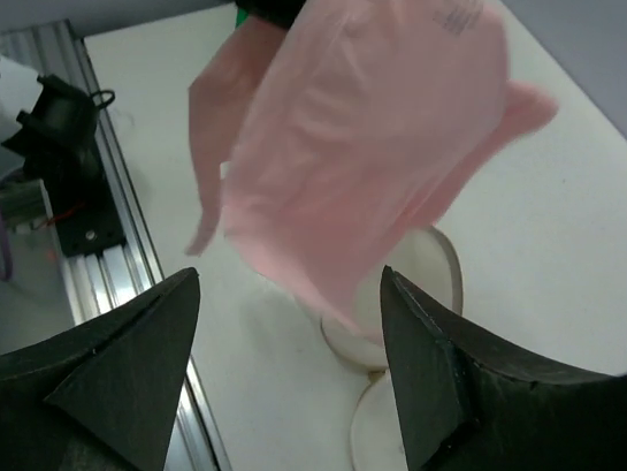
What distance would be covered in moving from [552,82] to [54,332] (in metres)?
0.801

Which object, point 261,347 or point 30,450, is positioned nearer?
point 30,450

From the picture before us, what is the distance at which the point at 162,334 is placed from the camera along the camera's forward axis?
11.1 centimetres

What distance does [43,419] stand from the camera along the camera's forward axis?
6.2 cm

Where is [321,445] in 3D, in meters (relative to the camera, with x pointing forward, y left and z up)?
(0.466, -0.008, -0.214)

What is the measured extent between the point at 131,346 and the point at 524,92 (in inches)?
9.20

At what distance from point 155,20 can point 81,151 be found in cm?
39.1

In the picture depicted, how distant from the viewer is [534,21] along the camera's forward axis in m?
0.765

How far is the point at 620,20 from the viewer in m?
0.639

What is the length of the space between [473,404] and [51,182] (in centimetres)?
52.9

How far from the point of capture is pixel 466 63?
0.698ft

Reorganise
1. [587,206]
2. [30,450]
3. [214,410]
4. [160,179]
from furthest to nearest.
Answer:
1. [587,206]
2. [160,179]
3. [214,410]
4. [30,450]

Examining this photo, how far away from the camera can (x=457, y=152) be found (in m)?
0.247

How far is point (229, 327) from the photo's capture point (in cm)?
50.8

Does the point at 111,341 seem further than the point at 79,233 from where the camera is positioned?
No

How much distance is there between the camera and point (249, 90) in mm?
250

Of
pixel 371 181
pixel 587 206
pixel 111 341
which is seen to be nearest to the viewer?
pixel 111 341

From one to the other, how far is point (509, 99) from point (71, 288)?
1.571 ft

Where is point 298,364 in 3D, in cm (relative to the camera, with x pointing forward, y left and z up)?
(49.8, 1.7, -14.1)

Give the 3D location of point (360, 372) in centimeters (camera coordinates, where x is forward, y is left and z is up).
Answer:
(50.2, -5.2, -15.0)

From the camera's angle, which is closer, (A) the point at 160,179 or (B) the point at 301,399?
(B) the point at 301,399

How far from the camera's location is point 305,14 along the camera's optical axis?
197 millimetres

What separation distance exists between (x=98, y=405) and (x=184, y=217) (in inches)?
19.75
